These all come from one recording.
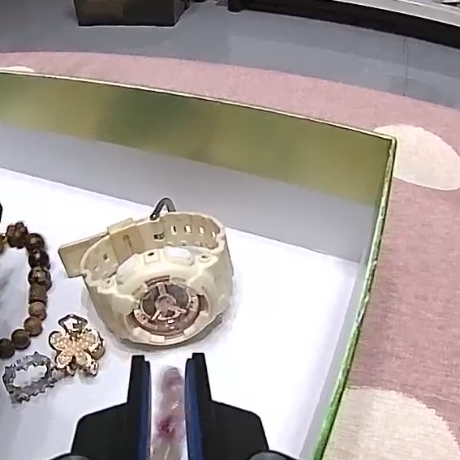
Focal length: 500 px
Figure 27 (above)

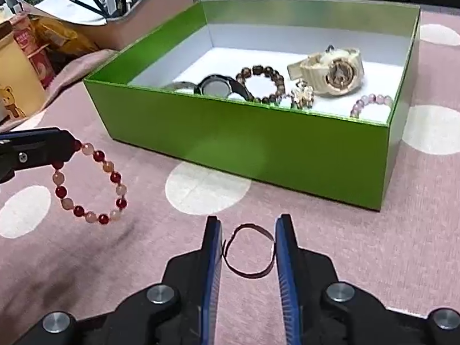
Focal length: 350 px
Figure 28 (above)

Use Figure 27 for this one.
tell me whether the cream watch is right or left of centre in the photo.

left

